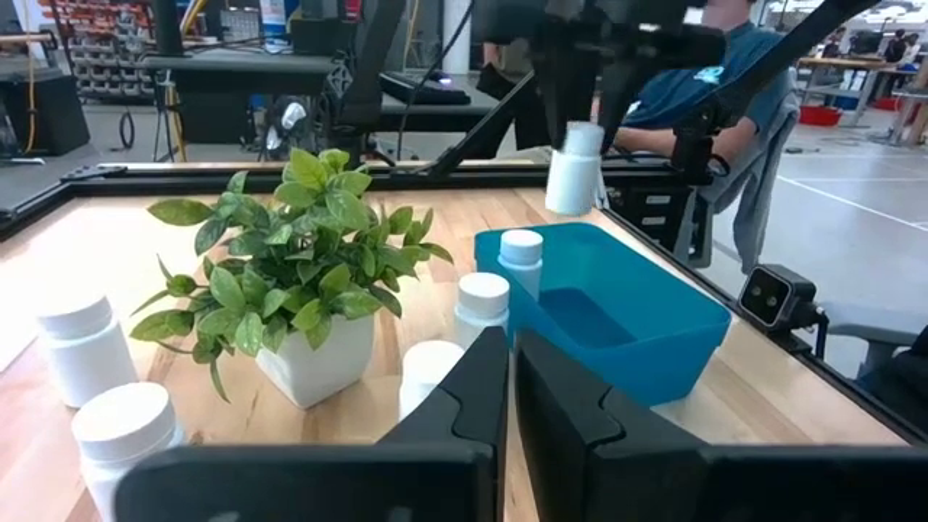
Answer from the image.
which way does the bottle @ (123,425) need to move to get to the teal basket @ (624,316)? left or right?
right

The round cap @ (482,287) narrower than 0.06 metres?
Yep.

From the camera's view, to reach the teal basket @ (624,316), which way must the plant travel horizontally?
right

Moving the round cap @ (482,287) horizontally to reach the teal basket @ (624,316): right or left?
right

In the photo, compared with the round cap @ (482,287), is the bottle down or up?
down

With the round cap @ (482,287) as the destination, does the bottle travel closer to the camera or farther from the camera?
farther

